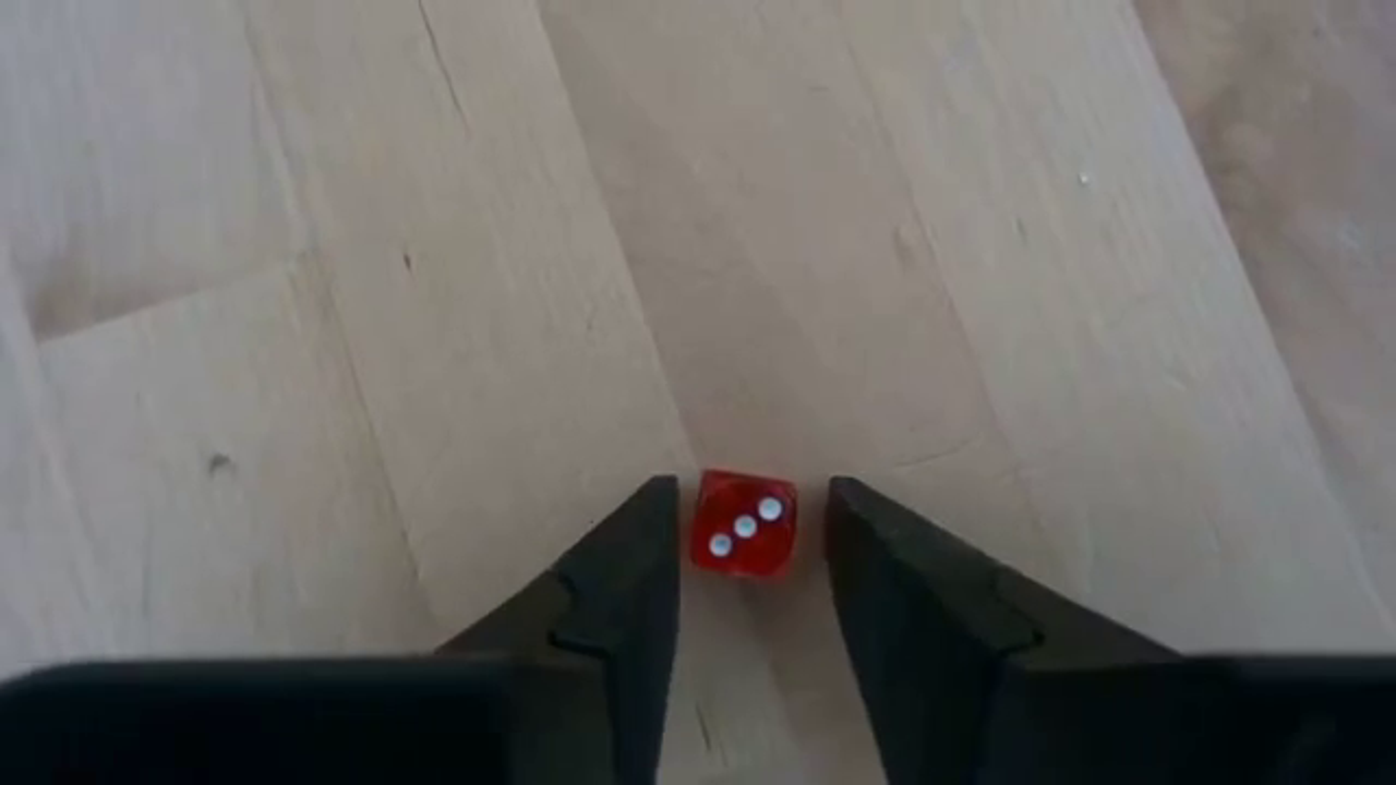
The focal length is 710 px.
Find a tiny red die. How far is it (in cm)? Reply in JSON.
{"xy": [744, 522], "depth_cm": 10.0}
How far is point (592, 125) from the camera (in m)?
0.111
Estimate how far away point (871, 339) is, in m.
0.110
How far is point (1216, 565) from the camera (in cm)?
10.8
